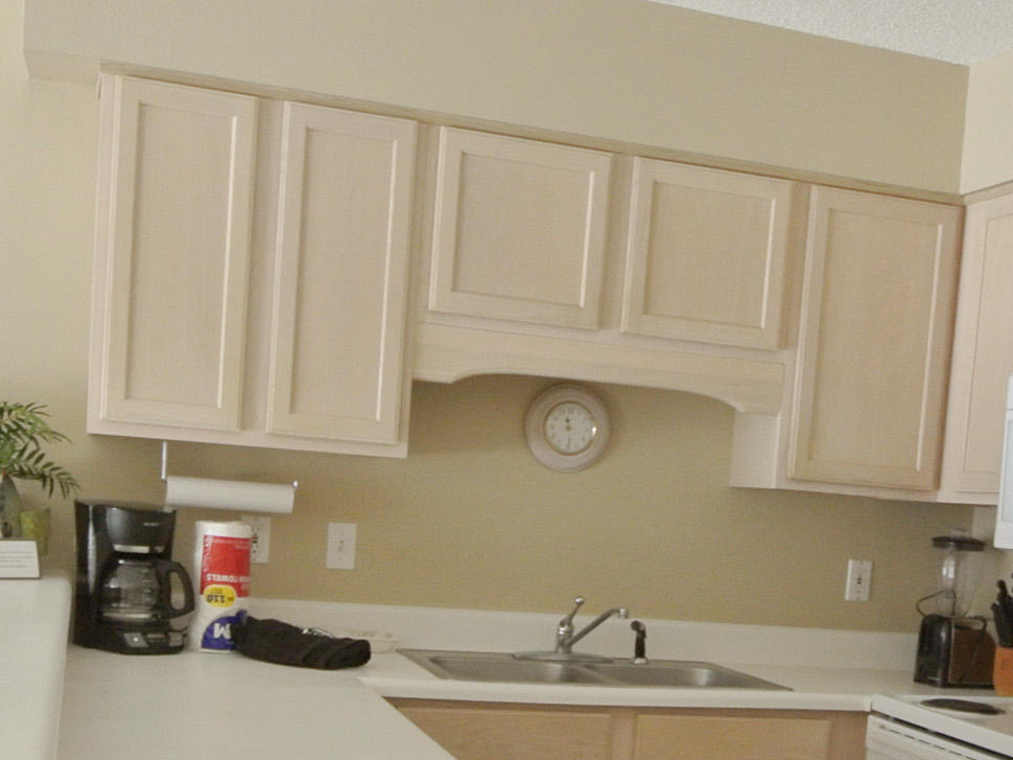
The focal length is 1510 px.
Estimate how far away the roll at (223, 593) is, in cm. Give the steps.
Edge pixels: (224, 521), (221, 650)
Physical size ≈ 29.4 cm
Apparent size = √((224 − 221)² + (650 − 521)²) = 129 px
Depth = focal length × physical size ÷ apparent size = 1510 × 29.4 ÷ 129 = 344.1 cm
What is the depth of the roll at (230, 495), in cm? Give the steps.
Edge pixels: (165, 492), (294, 500)
Physical size ≈ 29.5 cm
Apparent size = √((294 − 165)² + (500 − 492)²) = 129 px
Depth = focal length × physical size ÷ apparent size = 1510 × 29.5 ÷ 129 = 345.3 cm
